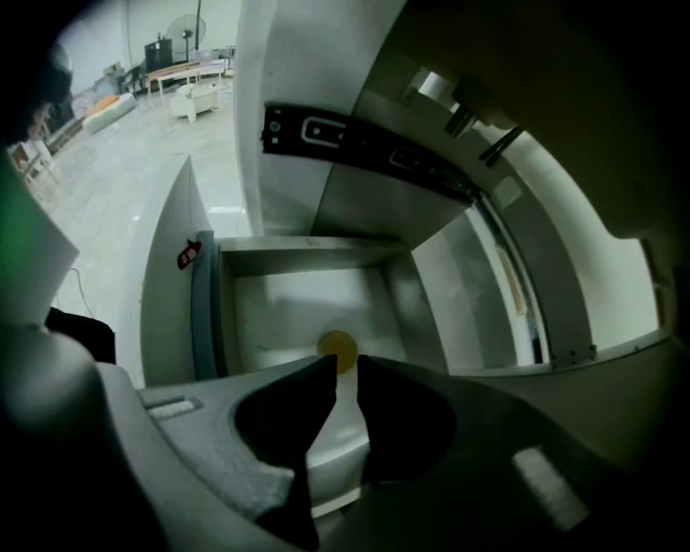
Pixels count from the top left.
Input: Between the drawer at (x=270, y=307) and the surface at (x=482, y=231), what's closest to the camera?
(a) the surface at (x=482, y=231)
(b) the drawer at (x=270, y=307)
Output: b
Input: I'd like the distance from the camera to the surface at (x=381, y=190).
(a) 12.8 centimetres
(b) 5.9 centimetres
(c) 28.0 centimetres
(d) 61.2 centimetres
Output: a
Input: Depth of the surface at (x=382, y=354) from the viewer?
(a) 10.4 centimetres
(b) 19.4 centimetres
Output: b
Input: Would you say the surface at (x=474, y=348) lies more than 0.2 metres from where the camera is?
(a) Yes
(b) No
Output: a
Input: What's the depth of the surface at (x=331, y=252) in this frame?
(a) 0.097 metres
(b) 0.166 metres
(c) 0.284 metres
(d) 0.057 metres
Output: b
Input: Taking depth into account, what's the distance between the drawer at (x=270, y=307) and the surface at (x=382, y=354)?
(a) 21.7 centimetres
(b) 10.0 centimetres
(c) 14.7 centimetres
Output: c
